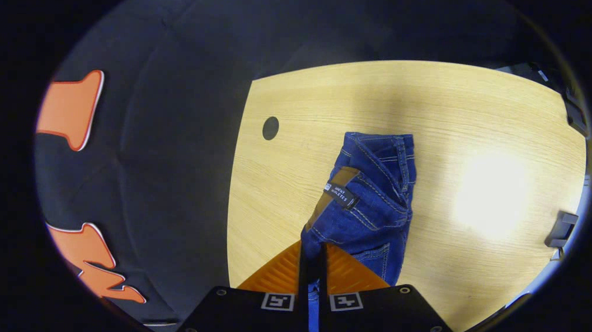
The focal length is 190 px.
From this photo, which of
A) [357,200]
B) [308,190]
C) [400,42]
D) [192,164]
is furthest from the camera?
[400,42]

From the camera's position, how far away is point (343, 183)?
151mm

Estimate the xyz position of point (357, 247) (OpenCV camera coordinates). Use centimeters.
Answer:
(5.0, 7.9, 13.8)

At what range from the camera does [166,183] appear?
0.37 meters

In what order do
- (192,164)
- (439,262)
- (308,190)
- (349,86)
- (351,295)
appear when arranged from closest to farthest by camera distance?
(351,295) → (439,262) → (349,86) → (308,190) → (192,164)

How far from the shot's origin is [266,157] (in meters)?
0.44

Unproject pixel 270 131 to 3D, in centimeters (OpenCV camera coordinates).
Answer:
(-6.2, -9.3, 44.0)

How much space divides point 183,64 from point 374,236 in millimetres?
502

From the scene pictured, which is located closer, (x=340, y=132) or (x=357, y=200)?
(x=357, y=200)

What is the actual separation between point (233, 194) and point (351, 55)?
69.5 centimetres

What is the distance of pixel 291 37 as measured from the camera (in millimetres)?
453

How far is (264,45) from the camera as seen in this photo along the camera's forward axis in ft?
1.47

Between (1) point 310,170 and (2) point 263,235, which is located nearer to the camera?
(1) point 310,170

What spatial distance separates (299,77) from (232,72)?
212 millimetres

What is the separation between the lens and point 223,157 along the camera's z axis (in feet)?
1.69

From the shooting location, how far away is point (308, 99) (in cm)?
36.2

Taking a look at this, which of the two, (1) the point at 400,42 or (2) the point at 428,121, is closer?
(2) the point at 428,121

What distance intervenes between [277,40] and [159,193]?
1.885 ft

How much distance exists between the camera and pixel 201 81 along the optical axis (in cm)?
37.9

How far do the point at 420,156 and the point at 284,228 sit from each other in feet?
1.01

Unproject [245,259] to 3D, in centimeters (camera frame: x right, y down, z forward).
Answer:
(-16.4, 33.4, 51.1)

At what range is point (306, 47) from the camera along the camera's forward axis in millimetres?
501

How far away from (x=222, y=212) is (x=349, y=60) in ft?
2.49
